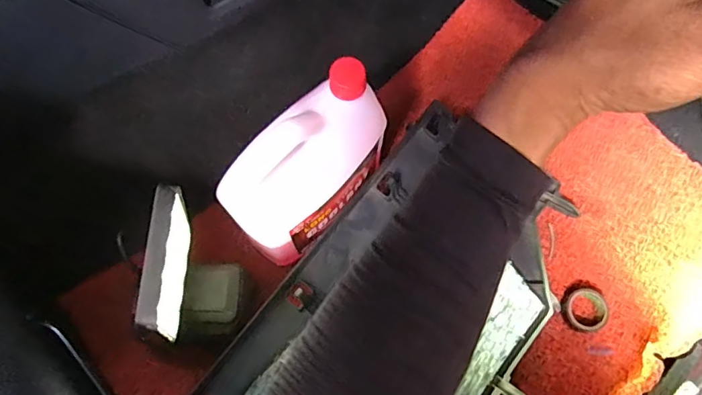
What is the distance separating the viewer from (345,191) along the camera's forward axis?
515 mm

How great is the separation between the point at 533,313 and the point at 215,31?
16.07 inches

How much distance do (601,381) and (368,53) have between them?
45.1 centimetres

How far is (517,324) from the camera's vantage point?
1.639 feet

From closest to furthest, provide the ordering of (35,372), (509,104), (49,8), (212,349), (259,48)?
(509,104) → (35,372) → (49,8) → (212,349) → (259,48)

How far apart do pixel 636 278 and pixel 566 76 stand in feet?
1.405

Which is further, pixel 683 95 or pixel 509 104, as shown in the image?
pixel 509 104

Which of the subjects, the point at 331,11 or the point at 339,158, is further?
the point at 331,11

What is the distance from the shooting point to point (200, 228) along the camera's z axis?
57.9cm

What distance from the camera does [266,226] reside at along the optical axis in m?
0.462

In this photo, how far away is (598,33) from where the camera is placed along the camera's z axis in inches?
7.83

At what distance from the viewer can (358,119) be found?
461mm

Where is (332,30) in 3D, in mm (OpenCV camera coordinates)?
(-21, -192, 585)

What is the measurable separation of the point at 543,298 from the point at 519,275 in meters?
0.032

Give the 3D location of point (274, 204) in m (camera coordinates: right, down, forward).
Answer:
(-0.067, 0.006, 0.445)

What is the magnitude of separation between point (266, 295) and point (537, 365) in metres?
0.290

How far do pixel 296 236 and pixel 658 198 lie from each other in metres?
0.392

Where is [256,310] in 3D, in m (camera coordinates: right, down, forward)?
(-0.090, 0.108, 0.485)

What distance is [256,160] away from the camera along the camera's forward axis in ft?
1.394

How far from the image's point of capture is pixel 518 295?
1.670 feet

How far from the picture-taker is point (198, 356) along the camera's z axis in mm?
461

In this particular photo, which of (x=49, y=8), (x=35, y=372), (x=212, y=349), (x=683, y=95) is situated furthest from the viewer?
(x=212, y=349)

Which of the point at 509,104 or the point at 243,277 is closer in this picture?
the point at 509,104
